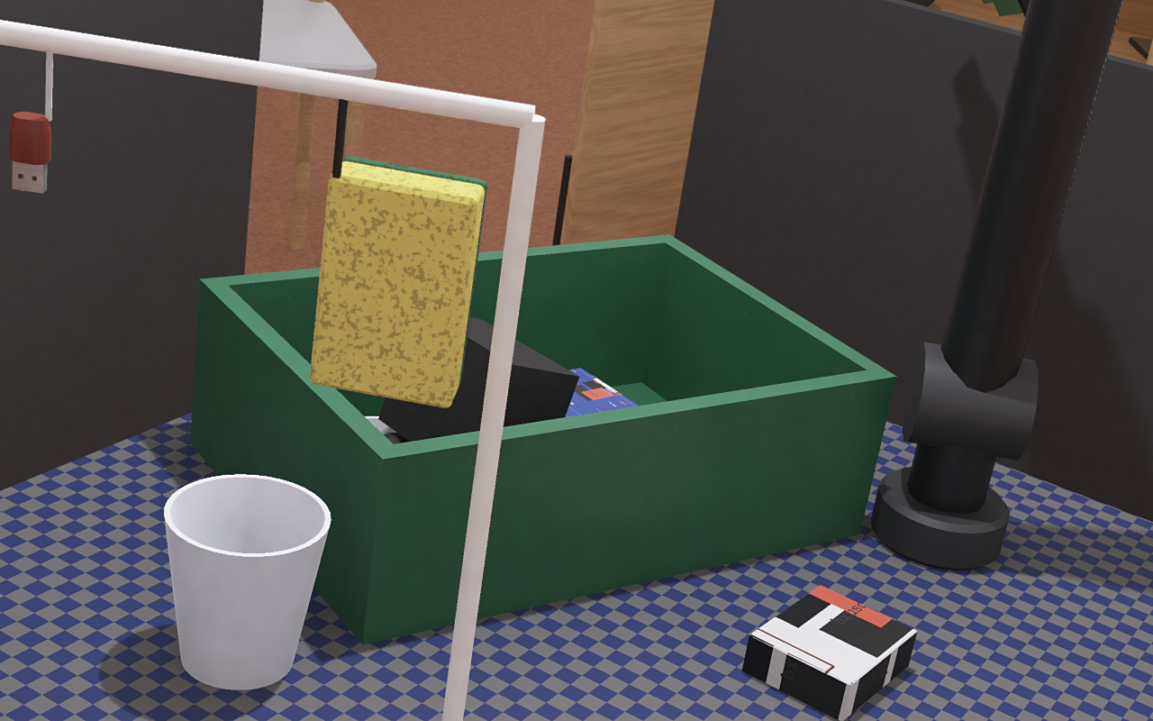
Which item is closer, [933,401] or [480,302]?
[933,401]

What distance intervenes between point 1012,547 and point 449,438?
0.450 metres

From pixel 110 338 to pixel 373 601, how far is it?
712mm

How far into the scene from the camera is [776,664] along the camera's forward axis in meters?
1.046

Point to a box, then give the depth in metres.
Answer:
[829, 652], 1.046 metres

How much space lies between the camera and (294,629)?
977 mm

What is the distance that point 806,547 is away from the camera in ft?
3.975

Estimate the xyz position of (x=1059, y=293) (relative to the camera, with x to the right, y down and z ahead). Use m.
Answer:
(0.437, -0.061, 1.636)

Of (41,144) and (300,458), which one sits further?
(300,458)

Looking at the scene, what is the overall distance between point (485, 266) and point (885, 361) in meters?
0.598

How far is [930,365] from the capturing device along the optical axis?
1178 mm

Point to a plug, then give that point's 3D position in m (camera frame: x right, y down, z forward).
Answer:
[30, 150], at (-0.204, -0.078, 0.675)

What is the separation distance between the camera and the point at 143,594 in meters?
1.049

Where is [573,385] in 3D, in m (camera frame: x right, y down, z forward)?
(-0.002, 0.015, 1.128)

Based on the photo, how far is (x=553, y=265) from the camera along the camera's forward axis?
1315mm

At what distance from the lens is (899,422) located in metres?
1.761

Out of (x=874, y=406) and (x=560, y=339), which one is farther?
(x=560, y=339)

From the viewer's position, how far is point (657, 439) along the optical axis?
1.093 meters

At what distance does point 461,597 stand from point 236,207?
3.481 ft
